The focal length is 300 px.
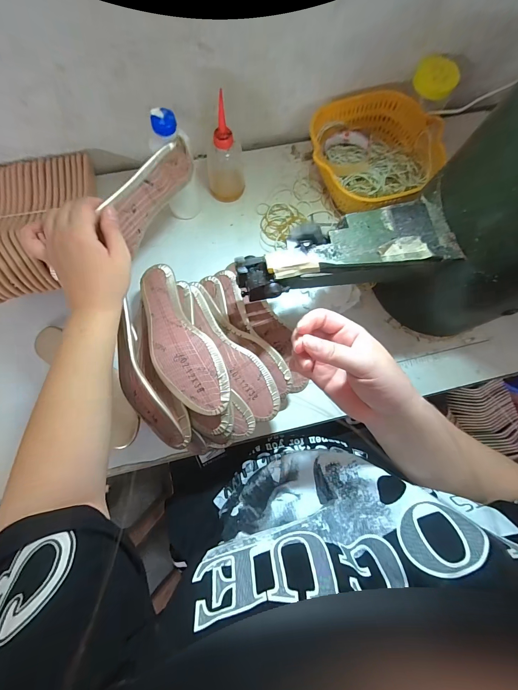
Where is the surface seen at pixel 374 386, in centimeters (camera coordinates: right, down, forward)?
(10.1, 3.7, 26.3)

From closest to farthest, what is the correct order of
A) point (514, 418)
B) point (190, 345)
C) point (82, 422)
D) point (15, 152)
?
point (82, 422)
point (190, 345)
point (15, 152)
point (514, 418)

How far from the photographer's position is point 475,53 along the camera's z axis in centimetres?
51.0

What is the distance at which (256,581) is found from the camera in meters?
0.213

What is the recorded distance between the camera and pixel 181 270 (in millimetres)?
507

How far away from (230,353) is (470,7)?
62.3 cm

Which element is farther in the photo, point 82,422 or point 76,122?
point 76,122

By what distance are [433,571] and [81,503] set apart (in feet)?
1.020

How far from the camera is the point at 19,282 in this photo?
1.410 feet

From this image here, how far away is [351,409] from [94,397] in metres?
0.277

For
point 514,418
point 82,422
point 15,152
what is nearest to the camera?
point 82,422

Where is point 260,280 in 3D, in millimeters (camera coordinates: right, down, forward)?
(2, -75, 344)

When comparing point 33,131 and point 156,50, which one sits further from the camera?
point 33,131

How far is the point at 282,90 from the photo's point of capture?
19.33 inches

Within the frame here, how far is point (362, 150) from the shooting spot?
50.9 centimetres

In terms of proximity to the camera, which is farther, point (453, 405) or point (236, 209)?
point (453, 405)

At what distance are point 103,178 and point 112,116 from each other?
0.116 m

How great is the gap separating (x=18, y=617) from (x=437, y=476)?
0.363m

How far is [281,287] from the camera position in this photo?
1.134 ft

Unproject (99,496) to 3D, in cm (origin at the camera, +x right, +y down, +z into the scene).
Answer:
(-17.2, 16.3, 32.3)

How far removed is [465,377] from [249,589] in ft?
1.542

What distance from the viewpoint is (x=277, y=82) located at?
480 millimetres

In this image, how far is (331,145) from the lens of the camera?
1.684ft
